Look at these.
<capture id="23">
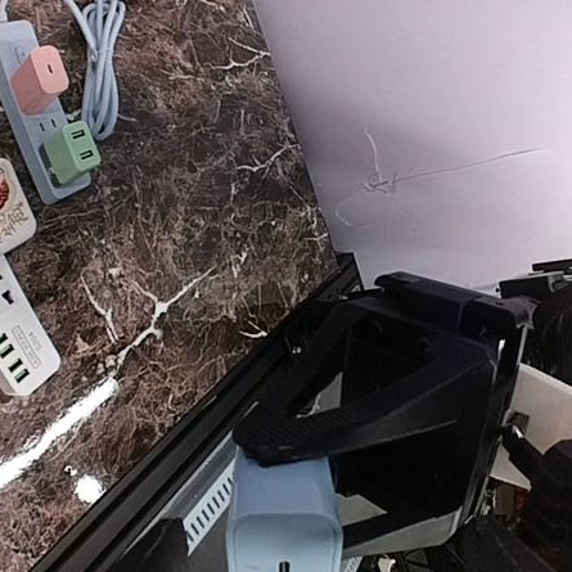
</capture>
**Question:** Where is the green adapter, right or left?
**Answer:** left

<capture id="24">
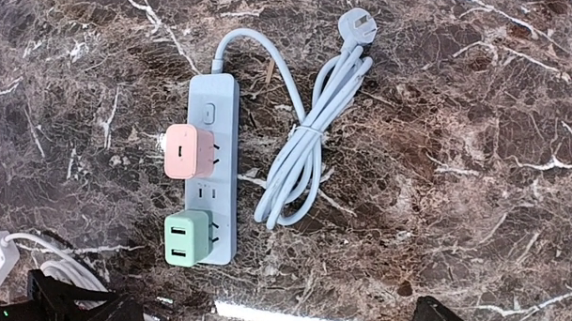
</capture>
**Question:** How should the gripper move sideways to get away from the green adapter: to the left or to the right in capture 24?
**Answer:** right

